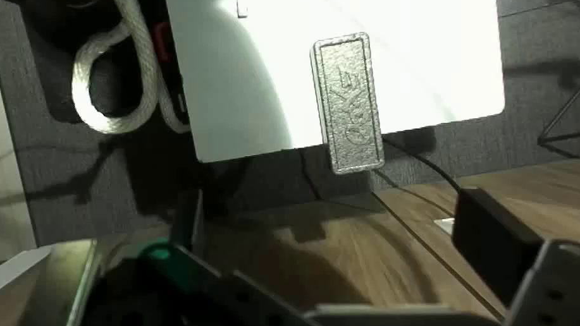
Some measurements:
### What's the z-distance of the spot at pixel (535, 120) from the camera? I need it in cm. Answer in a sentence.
It's about 136 cm away.

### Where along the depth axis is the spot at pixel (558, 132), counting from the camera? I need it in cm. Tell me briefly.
Looks like 136 cm.

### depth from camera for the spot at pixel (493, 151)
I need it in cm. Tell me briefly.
Depth: 136 cm.

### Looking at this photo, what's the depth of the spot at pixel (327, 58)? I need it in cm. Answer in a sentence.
Its depth is about 44 cm.

